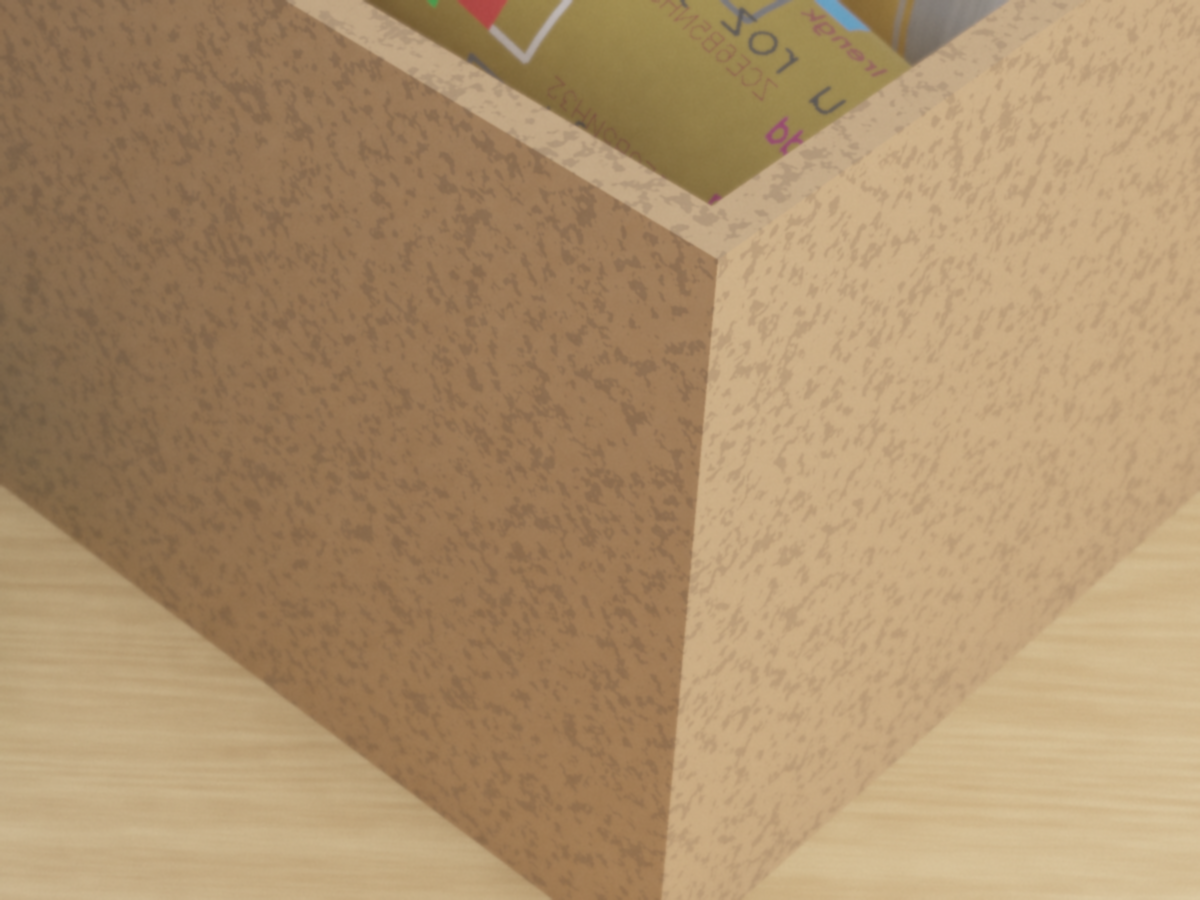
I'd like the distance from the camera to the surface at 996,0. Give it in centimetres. Its depth is about 63.1 centimeters.
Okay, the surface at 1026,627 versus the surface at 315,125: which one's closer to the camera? Pretty sure it's the surface at 315,125.
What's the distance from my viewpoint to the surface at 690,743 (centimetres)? The depth is 51.8 centimeters.
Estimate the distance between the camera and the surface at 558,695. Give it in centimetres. That's 53.1 centimeters.
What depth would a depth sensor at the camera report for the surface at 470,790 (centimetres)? The depth is 57.0 centimeters.
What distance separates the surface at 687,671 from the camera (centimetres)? Roughly 50.2 centimeters from the viewpoint.
